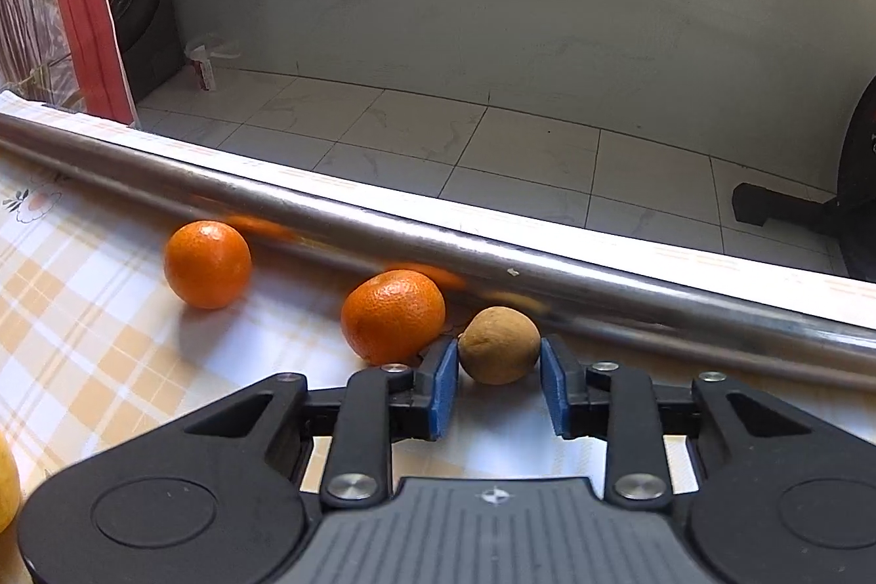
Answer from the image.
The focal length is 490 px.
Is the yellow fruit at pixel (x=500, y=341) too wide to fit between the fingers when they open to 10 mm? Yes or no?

yes

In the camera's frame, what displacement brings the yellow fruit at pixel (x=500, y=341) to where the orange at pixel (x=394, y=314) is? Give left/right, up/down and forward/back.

left: 32 mm, then up: 4 mm, then forward: 19 mm

